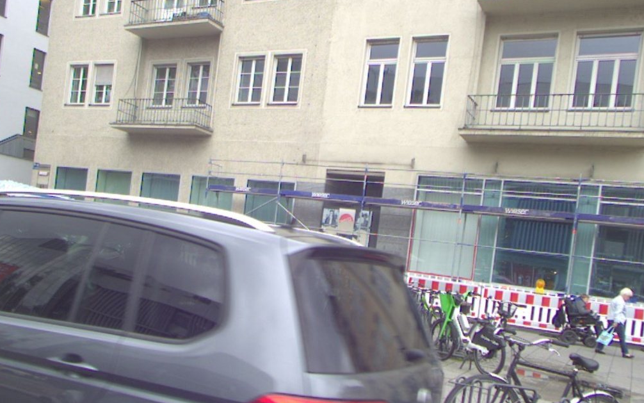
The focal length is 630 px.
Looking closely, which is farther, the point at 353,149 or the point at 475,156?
the point at 353,149

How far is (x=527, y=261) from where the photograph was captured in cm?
1875

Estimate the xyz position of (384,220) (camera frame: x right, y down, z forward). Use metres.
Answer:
(2.01, 0.60, 20.99)

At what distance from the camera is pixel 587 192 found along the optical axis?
18565 mm

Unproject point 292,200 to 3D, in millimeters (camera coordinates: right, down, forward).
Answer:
(-1094, -7, 22899)

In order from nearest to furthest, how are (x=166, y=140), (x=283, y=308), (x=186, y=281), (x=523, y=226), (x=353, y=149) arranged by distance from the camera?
(x=283, y=308), (x=186, y=281), (x=523, y=226), (x=353, y=149), (x=166, y=140)

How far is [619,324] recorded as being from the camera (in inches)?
572

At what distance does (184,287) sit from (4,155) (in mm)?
34280

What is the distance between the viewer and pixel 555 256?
18518 mm

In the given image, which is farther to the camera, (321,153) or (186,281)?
(321,153)

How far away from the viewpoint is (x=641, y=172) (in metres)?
18.1

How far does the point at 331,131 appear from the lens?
22.3 m

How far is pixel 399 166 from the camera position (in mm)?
21085

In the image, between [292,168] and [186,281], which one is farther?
[292,168]

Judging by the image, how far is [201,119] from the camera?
82.6 ft

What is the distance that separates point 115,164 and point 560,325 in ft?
61.3

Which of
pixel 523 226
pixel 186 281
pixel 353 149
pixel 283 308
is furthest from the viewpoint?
pixel 353 149

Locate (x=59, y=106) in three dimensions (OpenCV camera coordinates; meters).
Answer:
(-12.10, -4.23, 28.59)

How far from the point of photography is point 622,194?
18.0m

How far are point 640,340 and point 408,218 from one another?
7351mm

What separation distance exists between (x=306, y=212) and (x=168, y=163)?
6.68 meters

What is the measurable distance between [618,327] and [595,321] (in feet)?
4.01

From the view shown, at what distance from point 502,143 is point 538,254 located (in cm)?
340
